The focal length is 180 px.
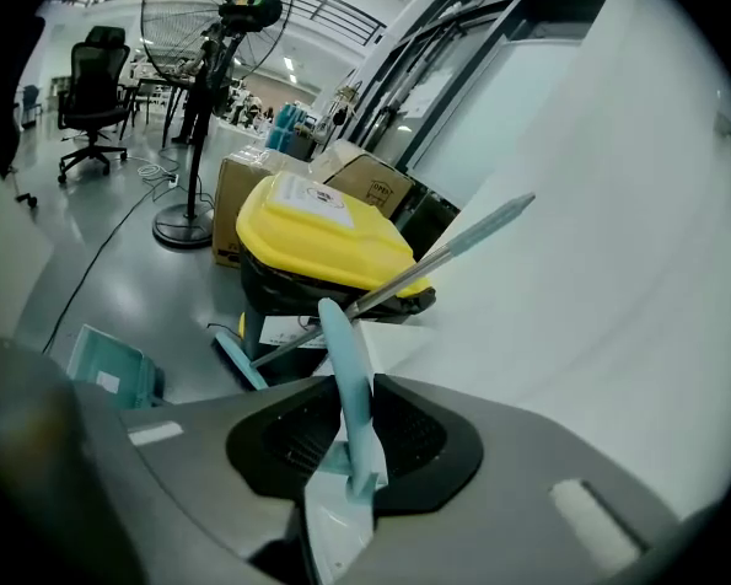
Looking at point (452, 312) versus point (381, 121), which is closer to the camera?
point (452, 312)

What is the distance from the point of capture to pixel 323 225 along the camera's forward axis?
0.931 feet

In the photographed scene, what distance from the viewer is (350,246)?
29.7 cm

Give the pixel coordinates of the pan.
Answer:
(113, 369)

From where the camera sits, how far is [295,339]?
1.126ft

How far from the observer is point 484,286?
0.304 metres

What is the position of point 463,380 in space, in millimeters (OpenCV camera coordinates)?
(183, 164, 305)

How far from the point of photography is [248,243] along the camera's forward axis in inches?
8.62

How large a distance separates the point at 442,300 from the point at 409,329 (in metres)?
0.110

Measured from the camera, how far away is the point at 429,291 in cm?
35.4

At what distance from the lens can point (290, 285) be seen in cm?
24.4

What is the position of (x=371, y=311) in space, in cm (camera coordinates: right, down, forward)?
(1.0, 3.2, 30.5)

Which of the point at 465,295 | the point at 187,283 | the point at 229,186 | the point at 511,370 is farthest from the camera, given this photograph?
the point at 187,283

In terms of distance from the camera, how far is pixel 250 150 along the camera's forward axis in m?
0.629

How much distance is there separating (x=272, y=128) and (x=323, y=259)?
354.0 cm

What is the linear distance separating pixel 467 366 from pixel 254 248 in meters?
0.395

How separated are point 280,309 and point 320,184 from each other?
1.042ft
